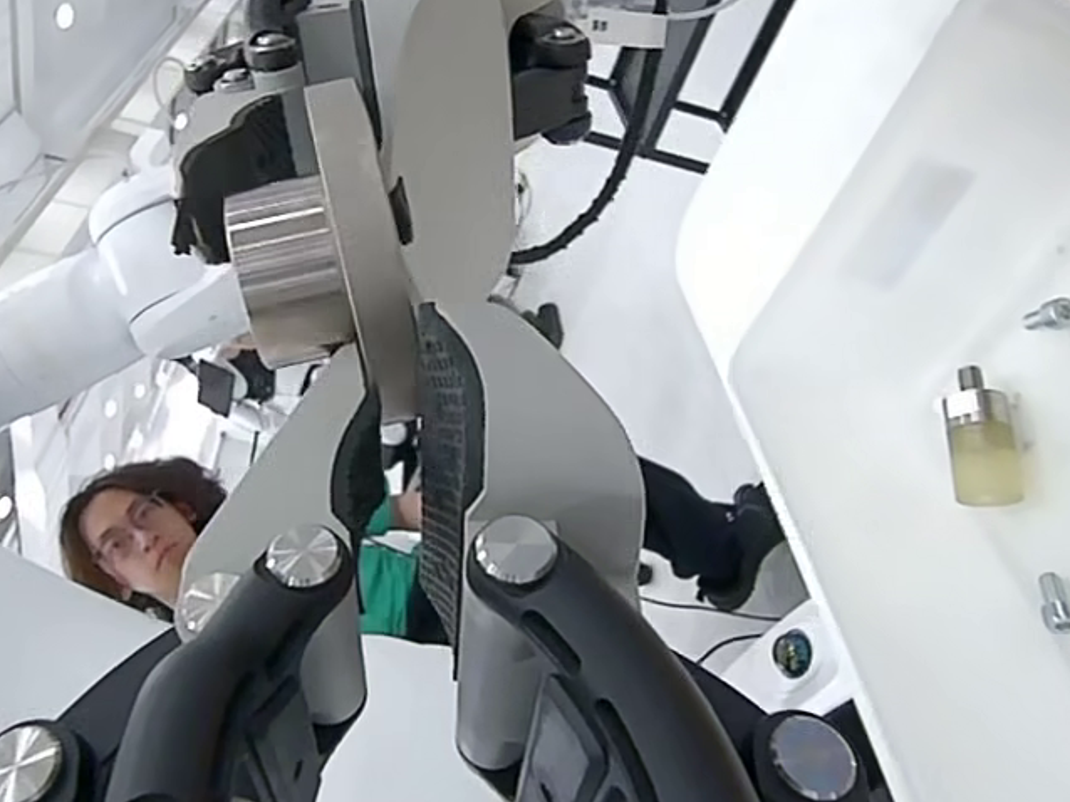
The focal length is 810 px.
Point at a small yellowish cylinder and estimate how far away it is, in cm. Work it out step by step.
Location: (981, 453)
Edges: (972, 367), (995, 506)
Span in pixels = sqrt((995 - 972)^2 + (506 - 367)^2) = 141 px
True span ≈ 6.0 cm
Distance from the camera = focal length * true span / span in pixels = 810 * 6.0 / 141 = 34.5 cm
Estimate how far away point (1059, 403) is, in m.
0.317
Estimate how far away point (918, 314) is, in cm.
36.8
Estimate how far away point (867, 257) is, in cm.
34.5
